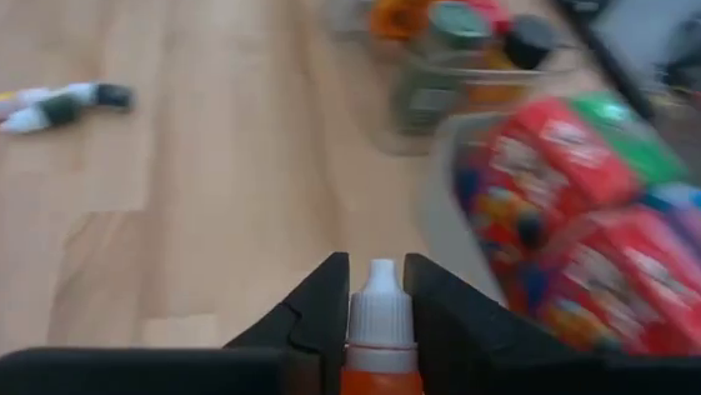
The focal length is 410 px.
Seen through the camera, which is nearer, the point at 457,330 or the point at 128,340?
the point at 457,330

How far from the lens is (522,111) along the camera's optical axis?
0.785 feet

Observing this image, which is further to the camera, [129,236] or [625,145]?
[129,236]

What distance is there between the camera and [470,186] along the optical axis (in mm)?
290

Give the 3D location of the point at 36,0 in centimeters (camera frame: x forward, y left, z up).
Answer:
(37.1, 29.2, 18.3)

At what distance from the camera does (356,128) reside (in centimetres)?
37.2

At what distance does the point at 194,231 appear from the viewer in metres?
0.283

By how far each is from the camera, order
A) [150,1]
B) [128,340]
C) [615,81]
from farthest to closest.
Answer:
[615,81]
[150,1]
[128,340]

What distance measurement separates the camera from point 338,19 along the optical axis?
1.404 feet

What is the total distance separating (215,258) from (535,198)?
8.33 inches

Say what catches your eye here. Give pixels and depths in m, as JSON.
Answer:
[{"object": "small orange dropper bottle", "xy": [380, 346], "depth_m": 0.088}]

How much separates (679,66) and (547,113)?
2.877 meters

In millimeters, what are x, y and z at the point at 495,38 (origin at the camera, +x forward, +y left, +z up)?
(337, -120, 132)

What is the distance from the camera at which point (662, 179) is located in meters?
0.231

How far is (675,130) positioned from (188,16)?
44.9cm

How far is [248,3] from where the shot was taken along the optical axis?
1.443 feet

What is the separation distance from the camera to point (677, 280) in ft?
0.646
